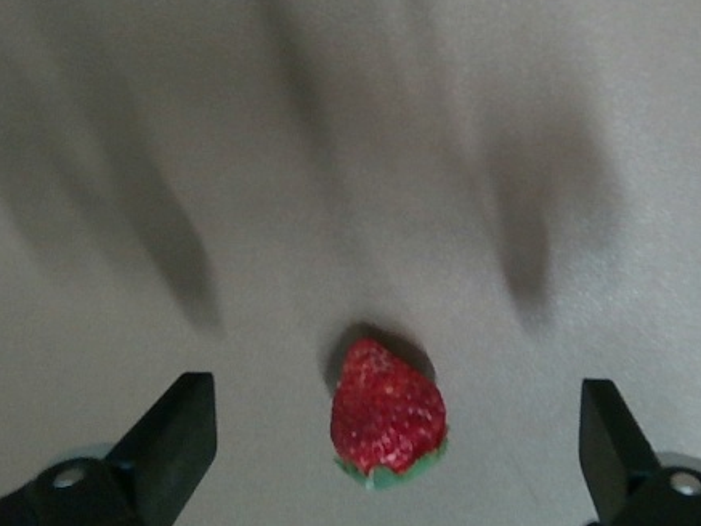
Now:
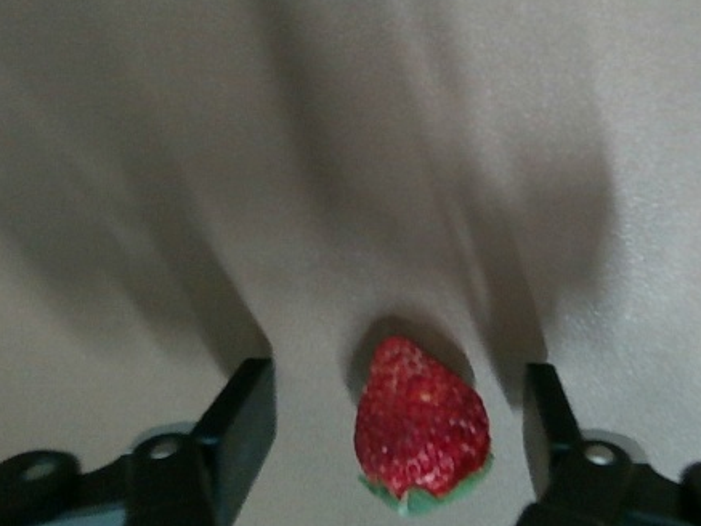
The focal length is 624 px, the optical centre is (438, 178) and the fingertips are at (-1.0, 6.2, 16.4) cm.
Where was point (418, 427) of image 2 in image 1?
[382, 415]
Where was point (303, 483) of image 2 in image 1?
[287, 466]
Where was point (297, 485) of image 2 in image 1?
[282, 468]
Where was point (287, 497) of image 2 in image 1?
[274, 479]
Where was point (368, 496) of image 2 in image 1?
[341, 474]
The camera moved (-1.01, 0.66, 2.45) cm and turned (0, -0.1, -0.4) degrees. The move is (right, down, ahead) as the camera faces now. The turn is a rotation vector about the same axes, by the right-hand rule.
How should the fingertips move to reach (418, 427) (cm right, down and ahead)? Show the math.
Same point in image 1: (382, 415)
Lens distortion: small
Without the rotation = (382, 415) rotated by (0, 0.1, 0.4) degrees = (381, 415)
Parallax in x = 381 − 418 = -37 px
Pixels from centre = 381 − 438 = -57 px
Depth = (focal length × move right − pixels from centre × move ahead) / parallax = (624 × (-1.01) − (-57) × 2.45) / (-37) = (-630.24 − (-139.65)) / (-37) = -490.59 / (-37) = 13.3 cm
Right of the camera = (x − centre x) × depth / focal length = (418 − 438) × 13.3 / 624 = -0.4 cm
Down from the camera = (y − centre y) × depth / focal length = (427 − 178) × 13.3 / 624 = 5.3 cm
From the fingertips = (right, down, depth) − fingertips = (-0.4, 5.3, 13.3) − (-1.0, 6.2, 16.4) = (0.6, -0.9, -3.1) cm
Between the fingers? maybe
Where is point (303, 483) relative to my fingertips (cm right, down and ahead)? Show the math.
Same point in image 1: (287, 466)
Lens distortion: small
Without the rotation = (287, 466) rotated by (0, 0.1, 0.4) degrees = (286, 465)
Parallax in y = 465 − 483 = -18 px
Pixels from centre = 465 − 178 = 287 px
Depth = (focal length × move down − pixels from centre × move ahead) / parallax = (624 × 0.66 − 287 × 2.45) / (-18) = (411.84 − 703.15) / (-18) = -291.31 / (-18) = 16.2 cm
Right of the camera = (x − centre x) × depth / focal length = (303 − 438) × 16.2 / 624 = -3.5 cm
Down from the camera = (y − centre y) × depth / focal length = (483 − 178) × 16.2 / 624 = 7.9 cm
From the fingertips = (right, down, depth) − fingertips = (-3.5, 7.9, 16.2) − (-1.0, 6.2, 16.4) = (-2.5, 1.7, -0.2) cm
Between the fingers? maybe
